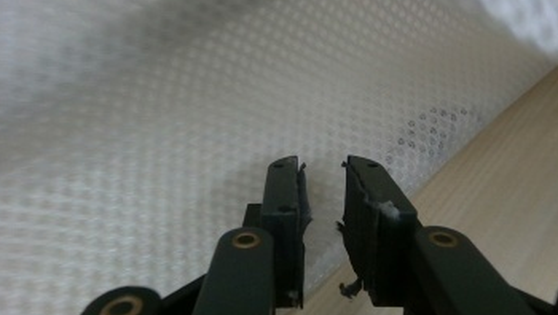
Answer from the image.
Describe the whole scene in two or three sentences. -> A black gripper with two worn, ragged-edged fingers reaches in from the bottom of the picture. Behind it is a white material with a mesh-like texture, filling most of the view. A pale, wood-look surface shows at the lower right.
Depth reading at the cloth at x=157, y=113? -> I'd say 13.8 centimetres.
Could you figure out which of pixel x=302, y=58 and pixel x=80, y=180 is farther away? -> My answer is pixel x=302, y=58.
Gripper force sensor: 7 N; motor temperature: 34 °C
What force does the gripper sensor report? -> 7 N
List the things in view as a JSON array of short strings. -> ["black two-fingered gripper", "white mesh-textured material", "light wood-look surface"]
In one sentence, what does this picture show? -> It shows the open black fingers of a gripper in front of a white mesh-textured material, with a pale wood-look surface beside it.
